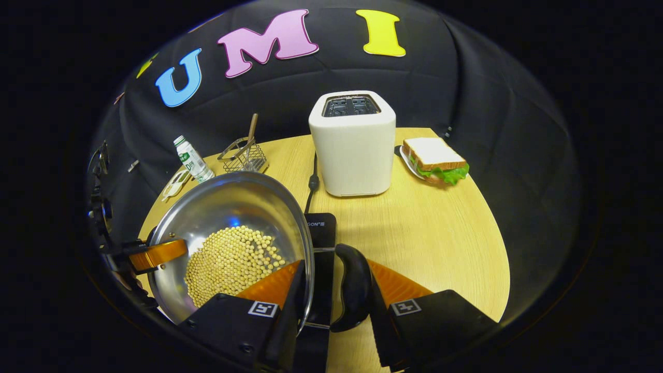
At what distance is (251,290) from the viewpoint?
3.03 inches

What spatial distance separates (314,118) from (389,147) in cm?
11.7

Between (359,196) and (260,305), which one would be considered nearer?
(260,305)

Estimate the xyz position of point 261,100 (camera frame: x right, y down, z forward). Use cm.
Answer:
(-28.8, -41.4, 53.9)

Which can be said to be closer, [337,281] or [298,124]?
[337,281]

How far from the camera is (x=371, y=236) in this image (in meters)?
0.249

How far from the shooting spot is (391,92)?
0.533 m

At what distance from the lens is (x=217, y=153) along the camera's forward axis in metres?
0.708

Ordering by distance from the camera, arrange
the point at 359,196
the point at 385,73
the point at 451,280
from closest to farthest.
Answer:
the point at 451,280, the point at 359,196, the point at 385,73

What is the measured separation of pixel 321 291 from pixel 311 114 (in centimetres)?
27.3

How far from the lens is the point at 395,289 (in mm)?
81

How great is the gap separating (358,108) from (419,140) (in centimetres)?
16.0

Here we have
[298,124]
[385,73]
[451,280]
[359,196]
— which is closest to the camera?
[451,280]

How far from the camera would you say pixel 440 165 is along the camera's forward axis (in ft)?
0.856

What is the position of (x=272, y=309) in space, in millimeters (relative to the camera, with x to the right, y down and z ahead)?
(-29, 65, 57)

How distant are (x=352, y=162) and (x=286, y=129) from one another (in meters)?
0.544

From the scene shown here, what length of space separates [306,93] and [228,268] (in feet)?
2.160

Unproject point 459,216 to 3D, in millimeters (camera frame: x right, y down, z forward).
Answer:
(228, 53, 233)

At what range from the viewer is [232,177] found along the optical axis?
0.617 ft

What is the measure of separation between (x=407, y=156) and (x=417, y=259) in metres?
0.244

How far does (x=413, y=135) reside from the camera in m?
0.443

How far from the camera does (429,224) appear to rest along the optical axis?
9.46 inches

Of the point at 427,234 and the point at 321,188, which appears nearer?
the point at 427,234
